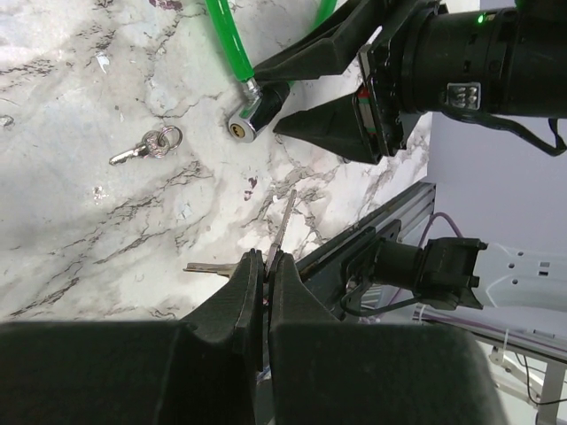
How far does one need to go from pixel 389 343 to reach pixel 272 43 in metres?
0.27

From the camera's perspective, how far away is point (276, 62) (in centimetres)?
23.3

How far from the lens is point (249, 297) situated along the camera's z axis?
0.307ft

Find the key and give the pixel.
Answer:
[286, 217]

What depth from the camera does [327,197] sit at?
375mm

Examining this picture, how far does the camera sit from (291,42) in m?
0.28

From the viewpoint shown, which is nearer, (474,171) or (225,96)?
(225,96)

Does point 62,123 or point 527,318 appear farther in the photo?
point 527,318

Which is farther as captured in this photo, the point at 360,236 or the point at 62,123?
the point at 360,236

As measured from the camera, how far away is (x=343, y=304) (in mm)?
429

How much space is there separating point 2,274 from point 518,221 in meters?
0.76

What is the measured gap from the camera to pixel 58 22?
150mm

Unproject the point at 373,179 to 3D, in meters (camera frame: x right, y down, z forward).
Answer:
(0.118, -0.051, 0.474)

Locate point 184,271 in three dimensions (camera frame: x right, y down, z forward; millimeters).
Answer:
(-68, 36, 231)

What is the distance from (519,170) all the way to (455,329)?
72.7 cm

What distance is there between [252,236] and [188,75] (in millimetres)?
130

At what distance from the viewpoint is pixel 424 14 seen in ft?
0.66

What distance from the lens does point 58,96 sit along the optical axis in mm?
155
